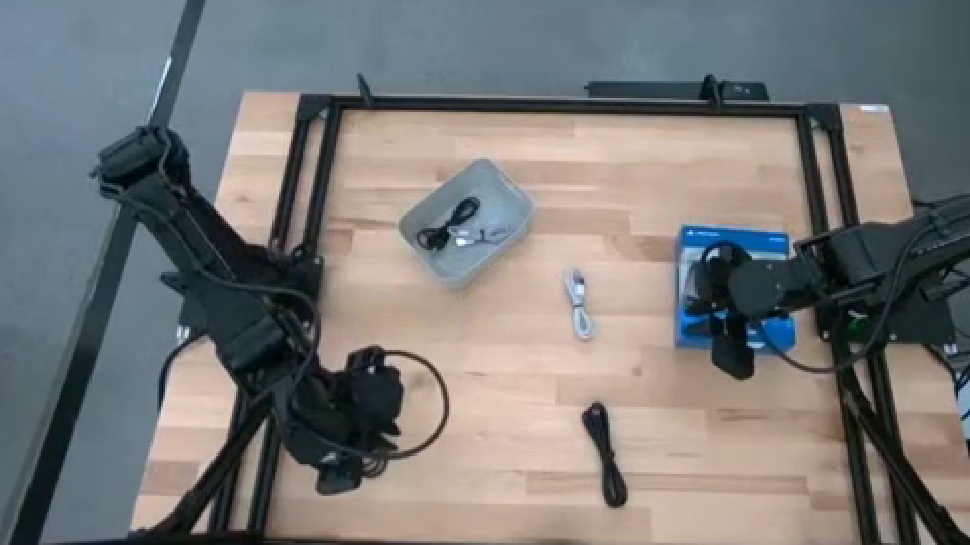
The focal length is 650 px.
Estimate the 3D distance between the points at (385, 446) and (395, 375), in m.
0.115
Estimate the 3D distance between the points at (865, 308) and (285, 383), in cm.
76.4
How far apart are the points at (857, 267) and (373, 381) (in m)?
0.565
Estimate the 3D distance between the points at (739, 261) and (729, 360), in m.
0.149
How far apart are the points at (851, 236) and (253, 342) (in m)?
0.654
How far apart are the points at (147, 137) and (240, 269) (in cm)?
23.4
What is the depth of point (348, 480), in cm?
71.3
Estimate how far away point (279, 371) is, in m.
0.674
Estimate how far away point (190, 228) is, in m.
0.669
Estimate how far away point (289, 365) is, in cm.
67.6
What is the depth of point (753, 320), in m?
0.820
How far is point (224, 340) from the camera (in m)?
0.660
